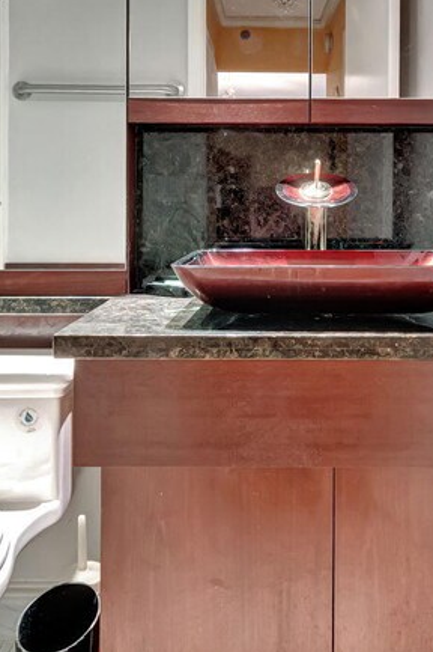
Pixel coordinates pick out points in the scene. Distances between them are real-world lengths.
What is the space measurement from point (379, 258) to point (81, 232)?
785 millimetres

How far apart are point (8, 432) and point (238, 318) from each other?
626 millimetres

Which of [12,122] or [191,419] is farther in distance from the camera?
[12,122]

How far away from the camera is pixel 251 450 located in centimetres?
125

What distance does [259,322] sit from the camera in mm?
1361

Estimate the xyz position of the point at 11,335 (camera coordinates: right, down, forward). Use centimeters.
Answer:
(-55, 1, 193)

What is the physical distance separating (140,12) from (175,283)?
0.72 metres

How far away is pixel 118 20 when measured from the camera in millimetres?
1731

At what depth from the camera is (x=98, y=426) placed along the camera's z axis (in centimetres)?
126

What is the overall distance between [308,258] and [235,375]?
54cm

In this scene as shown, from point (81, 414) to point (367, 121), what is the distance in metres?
1.01

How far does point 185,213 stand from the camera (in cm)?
191

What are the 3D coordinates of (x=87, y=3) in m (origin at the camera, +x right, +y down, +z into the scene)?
(-0.34, -0.85, 1.74)

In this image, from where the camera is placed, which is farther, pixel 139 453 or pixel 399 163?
pixel 399 163

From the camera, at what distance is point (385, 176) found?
6.05 ft

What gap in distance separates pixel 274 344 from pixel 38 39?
44.5 inches

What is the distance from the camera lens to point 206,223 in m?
1.91

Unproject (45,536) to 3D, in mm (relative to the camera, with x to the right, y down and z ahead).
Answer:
(-486, 589, 2166)

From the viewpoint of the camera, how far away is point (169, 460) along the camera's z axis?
1260mm

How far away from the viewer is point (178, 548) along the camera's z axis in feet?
4.68
